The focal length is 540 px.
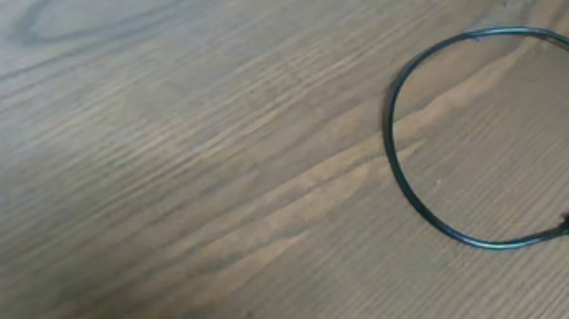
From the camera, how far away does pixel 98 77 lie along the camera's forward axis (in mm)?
376

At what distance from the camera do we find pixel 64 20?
40.7cm

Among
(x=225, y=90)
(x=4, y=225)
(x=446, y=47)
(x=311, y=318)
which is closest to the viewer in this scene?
(x=311, y=318)

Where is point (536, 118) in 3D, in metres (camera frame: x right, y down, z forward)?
(0.175, -0.028, 0.367)

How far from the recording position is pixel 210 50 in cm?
39.4

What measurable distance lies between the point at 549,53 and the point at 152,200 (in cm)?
30.9

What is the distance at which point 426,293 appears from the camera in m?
0.292

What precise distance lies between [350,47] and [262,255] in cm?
17.8

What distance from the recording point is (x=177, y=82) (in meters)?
0.376

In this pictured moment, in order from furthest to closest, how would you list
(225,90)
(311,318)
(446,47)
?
1. (446,47)
2. (225,90)
3. (311,318)

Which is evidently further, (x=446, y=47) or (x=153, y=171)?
(x=446, y=47)

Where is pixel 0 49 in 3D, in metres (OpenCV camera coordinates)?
(-0.196, -0.076, 0.390)

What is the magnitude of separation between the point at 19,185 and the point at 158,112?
3.72 inches

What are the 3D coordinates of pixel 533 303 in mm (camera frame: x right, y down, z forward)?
(140, 81, 290)

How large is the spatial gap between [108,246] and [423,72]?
0.795ft

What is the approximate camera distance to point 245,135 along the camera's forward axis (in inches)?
13.84

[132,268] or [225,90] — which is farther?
[225,90]

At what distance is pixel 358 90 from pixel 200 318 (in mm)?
188

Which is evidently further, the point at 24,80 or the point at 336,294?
the point at 24,80

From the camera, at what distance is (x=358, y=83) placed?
38.0 centimetres

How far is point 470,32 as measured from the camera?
1.353ft

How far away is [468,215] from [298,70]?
154 mm

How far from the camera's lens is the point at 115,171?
333 millimetres
